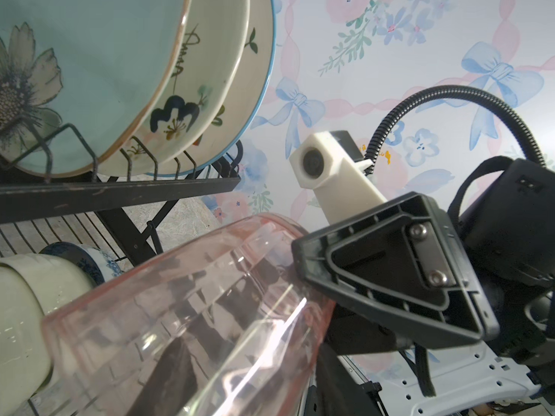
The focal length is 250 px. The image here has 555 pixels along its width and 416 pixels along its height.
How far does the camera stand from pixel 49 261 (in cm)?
20.5

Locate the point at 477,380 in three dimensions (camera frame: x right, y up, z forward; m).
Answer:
(0.268, -0.219, 0.368)

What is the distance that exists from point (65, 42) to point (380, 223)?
0.203m

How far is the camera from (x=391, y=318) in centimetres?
10.4

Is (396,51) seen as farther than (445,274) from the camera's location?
Yes

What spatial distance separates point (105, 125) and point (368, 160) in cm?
17.8

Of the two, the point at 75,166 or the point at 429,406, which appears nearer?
the point at 75,166

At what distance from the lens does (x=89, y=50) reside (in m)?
0.135

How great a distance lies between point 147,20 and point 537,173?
226 millimetres

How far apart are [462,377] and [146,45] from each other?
1.648 feet

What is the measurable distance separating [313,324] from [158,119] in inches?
6.72

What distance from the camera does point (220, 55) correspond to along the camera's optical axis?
0.163 m

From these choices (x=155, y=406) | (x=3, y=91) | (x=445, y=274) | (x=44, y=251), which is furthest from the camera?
(x=44, y=251)

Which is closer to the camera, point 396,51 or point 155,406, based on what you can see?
point 155,406

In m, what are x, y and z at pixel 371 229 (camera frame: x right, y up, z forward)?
(0.043, -0.010, 0.124)

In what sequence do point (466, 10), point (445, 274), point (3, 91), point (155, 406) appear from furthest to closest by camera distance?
point (466, 10)
point (3, 91)
point (445, 274)
point (155, 406)

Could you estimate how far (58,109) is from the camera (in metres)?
0.146

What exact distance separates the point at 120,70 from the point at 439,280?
7.07 inches

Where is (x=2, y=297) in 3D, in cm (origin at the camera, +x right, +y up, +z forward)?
(-19.6, -6.0, 16.0)

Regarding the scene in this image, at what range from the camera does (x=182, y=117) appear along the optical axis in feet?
0.588

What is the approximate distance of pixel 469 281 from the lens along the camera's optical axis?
0.399 feet

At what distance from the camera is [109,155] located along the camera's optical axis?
0.122 m

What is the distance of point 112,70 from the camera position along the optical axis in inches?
5.00
